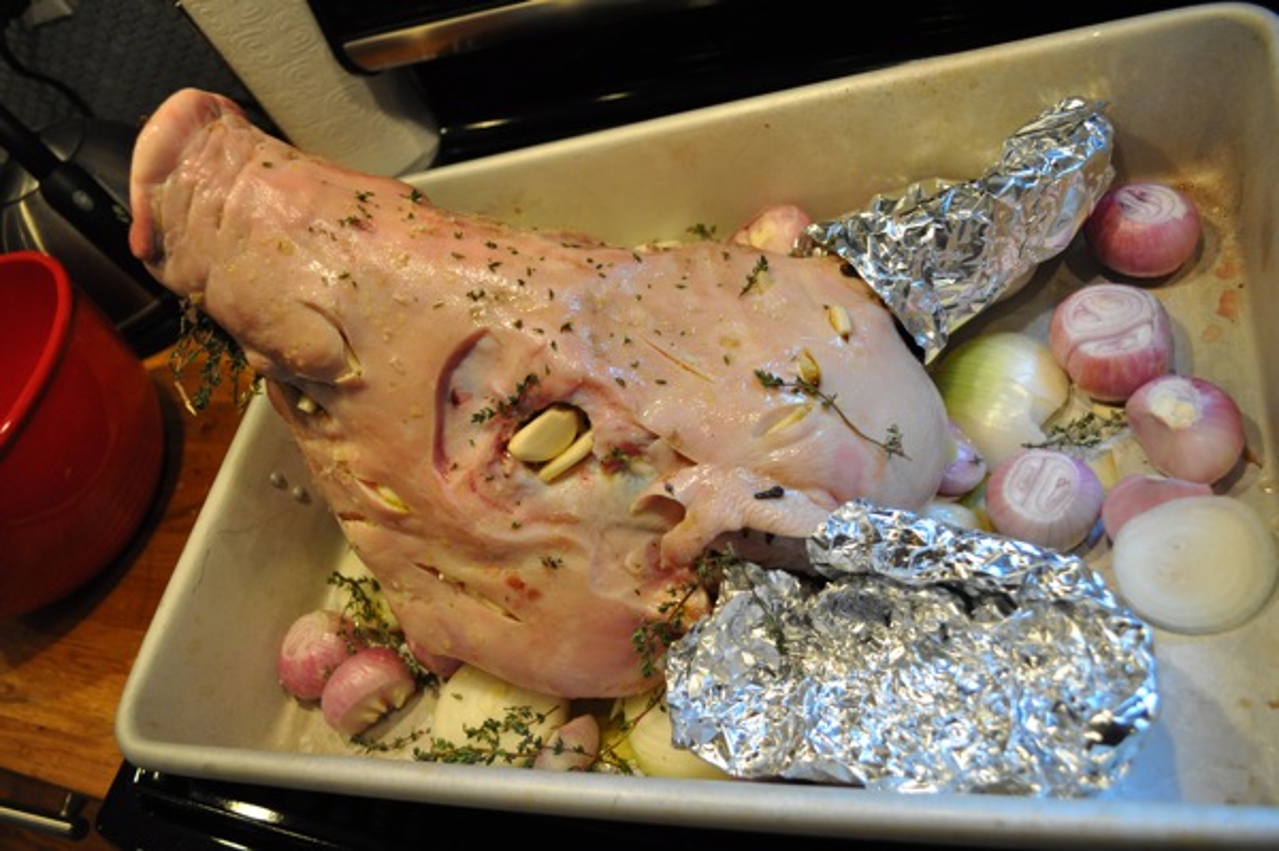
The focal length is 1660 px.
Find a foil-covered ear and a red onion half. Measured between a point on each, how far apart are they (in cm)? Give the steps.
Foil-covered ear: at (975, 222), depth ≈ 68.8 cm
Red onion half: at (1111, 340), depth ≈ 69.5 cm
Difference in the image plane ≈ 7.6 cm
Depth difference = 69.5 - 68.8 = 0.7 cm
Total distance = sqrt(difference in the image plane^2 + depth difference^2) = sqrt(7.6^2 + 0.7^2) = 7.6 cm
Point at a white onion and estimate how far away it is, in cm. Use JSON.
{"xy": [1002, 391], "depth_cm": 70.7}
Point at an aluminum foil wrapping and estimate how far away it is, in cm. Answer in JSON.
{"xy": [915, 664], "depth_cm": 60.5}
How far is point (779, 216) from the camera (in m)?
0.765
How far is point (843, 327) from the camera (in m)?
0.652
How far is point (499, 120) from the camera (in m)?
0.855
